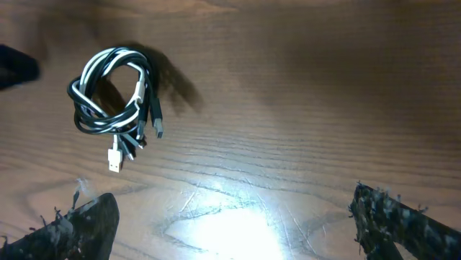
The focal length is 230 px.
(1) Would a sideways shift to the camera's left take the gripper toward or away from the black plug at pixel (157,125)? Return JSON.
Solution: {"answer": "toward"}
(2) Suppose a robot drags the white plug at pixel (116,160) a little to the right. Relative to the image, is that toward the centre or away from the centre? Return JSON.
Solution: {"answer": "toward the centre"}
(3) If the gripper's shell got scuffed by the white plug at pixel (116,160), which side, right or left in the camera's view, would the scuff most likely be on? Return JSON.
Solution: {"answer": "left"}
